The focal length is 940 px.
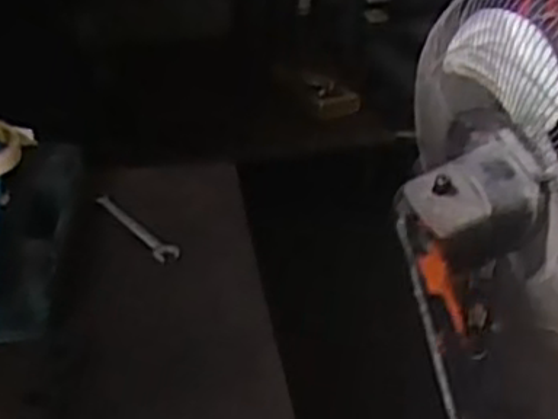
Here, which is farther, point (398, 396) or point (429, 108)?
point (398, 396)

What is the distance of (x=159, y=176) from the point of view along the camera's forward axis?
1.101 m

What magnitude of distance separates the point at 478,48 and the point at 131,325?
0.556 meters

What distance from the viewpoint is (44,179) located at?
97.1 cm

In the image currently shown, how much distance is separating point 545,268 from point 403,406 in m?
0.922

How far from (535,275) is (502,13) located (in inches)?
12.72

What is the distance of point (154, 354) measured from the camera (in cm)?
85.2

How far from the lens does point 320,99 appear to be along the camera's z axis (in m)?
2.374

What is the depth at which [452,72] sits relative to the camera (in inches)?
47.99

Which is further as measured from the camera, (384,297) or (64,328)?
(384,297)

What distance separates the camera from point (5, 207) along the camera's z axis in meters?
0.890

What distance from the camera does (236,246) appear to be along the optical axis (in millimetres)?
974

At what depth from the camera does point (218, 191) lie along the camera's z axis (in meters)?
1.076

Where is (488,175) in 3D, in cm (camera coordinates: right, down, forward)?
(23.7, -3.8, 105.5)

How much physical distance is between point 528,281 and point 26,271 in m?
0.629

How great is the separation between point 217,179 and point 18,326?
0.352 m

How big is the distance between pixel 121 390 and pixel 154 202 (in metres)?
0.278

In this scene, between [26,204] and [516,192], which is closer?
[26,204]

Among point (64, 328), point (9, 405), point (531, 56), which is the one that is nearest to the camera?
point (9, 405)

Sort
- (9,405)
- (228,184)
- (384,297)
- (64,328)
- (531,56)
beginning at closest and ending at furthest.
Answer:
(9,405) → (64,328) → (531,56) → (228,184) → (384,297)

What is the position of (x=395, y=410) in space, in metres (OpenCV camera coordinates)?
(0.249, 0.428, 1.968)

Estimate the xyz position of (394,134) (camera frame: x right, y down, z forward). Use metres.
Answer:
(0.301, -0.194, 2.447)

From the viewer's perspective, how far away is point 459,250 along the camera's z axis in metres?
1.098
